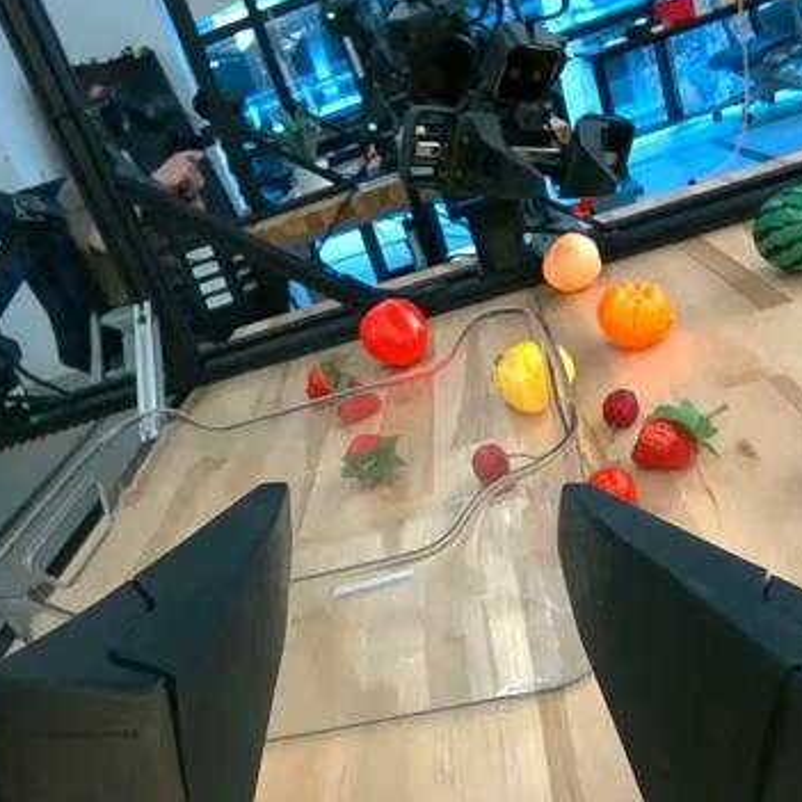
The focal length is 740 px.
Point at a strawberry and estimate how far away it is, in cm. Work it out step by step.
Pixel: (679, 432)
Opposite edges: (640, 434), (716, 434)
Apparent span = 716 - 640 = 76 px
Physical span ~ 4.2 cm
Distance from the camera = focal length * physical span / apparent span = 740 * 4.2 / 76 = 40.9 cm
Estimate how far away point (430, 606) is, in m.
0.36
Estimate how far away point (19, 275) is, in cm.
88.3
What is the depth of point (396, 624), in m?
0.36
